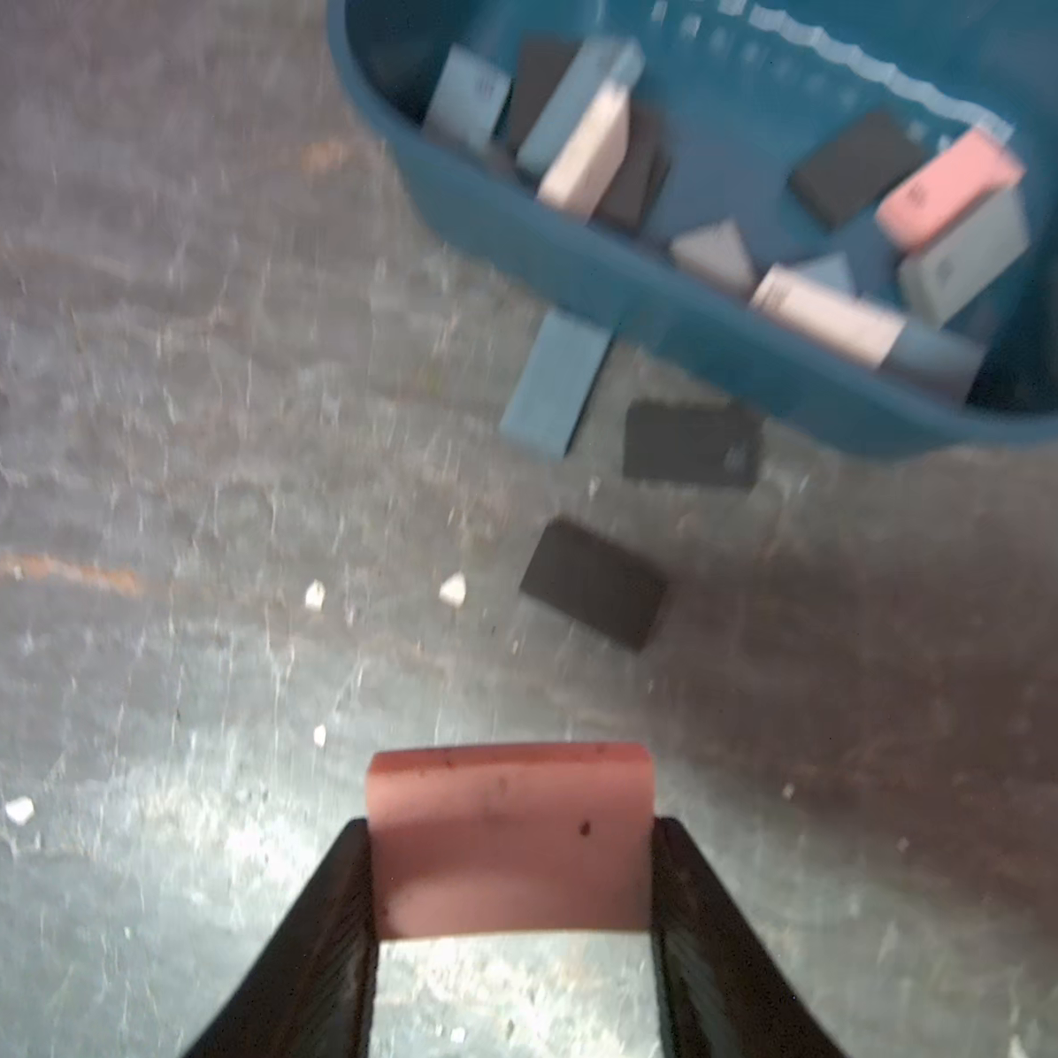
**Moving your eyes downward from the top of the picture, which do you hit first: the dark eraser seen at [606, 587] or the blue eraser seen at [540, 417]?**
the blue eraser

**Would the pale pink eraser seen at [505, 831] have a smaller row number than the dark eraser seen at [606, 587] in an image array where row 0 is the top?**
no

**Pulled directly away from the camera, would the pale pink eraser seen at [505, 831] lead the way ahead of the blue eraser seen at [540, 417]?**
no

